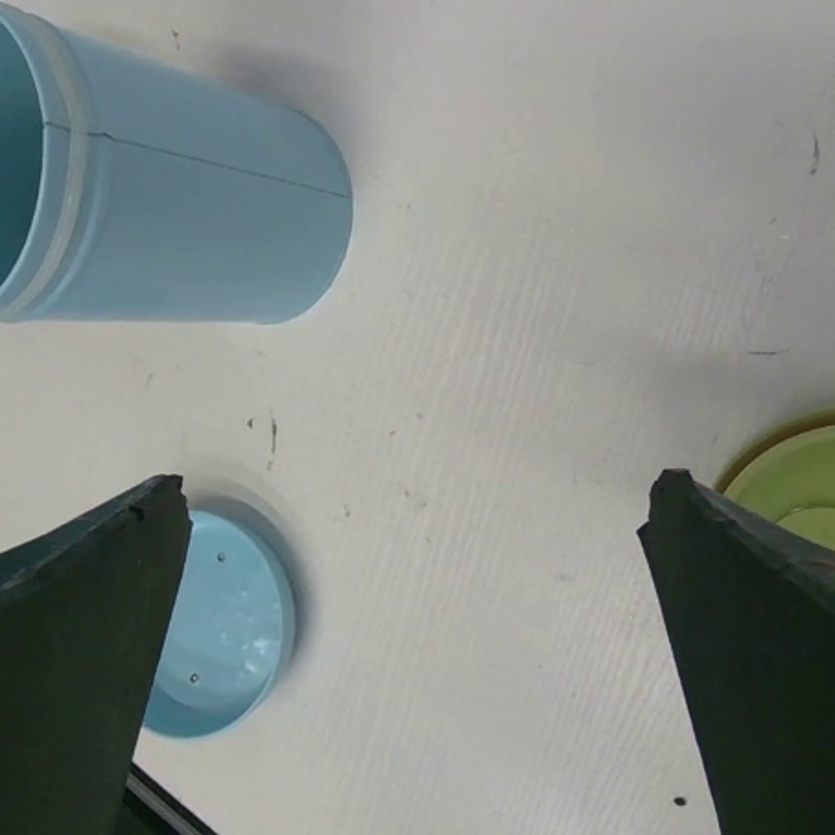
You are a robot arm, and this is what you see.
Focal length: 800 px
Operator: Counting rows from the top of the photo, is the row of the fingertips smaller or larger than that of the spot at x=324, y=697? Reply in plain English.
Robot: The row number is smaller for the fingertips.
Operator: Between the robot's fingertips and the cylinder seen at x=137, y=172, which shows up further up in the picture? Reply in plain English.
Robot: The cylinder seen at x=137, y=172 is further up in the picture.
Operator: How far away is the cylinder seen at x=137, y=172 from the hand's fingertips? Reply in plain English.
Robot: approx 170 millimeters
